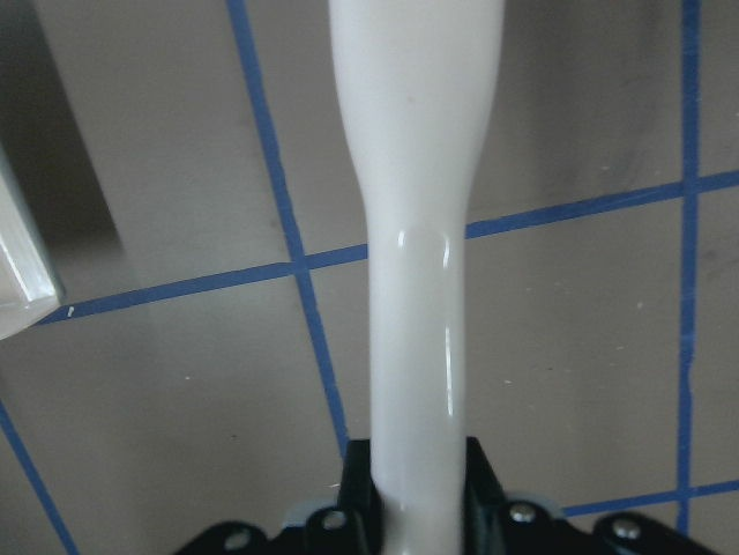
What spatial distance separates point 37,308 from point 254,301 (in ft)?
0.44

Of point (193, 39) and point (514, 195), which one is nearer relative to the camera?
point (193, 39)

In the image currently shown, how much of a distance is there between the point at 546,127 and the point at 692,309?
158mm

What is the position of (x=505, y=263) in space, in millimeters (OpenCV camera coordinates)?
(85, -10, 340)

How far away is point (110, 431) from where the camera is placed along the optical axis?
15.33 inches

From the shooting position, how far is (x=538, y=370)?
36.8 cm

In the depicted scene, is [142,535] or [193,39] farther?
[142,535]

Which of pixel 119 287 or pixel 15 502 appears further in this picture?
pixel 15 502

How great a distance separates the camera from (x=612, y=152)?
1.032ft

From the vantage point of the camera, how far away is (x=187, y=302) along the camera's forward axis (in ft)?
1.15

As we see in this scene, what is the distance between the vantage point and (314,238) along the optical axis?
13.17 inches

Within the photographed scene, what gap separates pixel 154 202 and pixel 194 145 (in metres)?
0.04

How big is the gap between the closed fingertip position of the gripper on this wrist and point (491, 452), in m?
0.25

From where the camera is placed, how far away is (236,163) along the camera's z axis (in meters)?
0.32

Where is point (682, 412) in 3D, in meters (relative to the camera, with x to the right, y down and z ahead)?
(0.221, 0.094, 0.379)

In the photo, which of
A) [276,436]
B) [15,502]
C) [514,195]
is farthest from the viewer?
[15,502]

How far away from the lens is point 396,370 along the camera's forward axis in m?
0.12

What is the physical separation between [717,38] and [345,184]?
221 millimetres

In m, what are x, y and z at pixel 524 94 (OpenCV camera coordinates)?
(0.087, -0.105, 0.303)

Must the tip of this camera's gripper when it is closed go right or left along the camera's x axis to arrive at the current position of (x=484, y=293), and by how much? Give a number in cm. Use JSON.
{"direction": "right", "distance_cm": 6.1}

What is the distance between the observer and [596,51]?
0.968 ft

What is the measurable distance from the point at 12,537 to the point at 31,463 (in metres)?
0.08

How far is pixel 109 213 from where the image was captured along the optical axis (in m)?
0.33

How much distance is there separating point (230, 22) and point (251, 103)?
43 mm

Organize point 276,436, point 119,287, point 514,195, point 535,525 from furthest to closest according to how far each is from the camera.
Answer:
point 276,436, point 119,287, point 514,195, point 535,525

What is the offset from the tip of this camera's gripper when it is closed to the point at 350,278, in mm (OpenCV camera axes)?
(-25, -59, 184)

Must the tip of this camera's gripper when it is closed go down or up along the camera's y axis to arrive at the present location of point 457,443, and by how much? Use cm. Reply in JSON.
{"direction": "up", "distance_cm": 1.9}
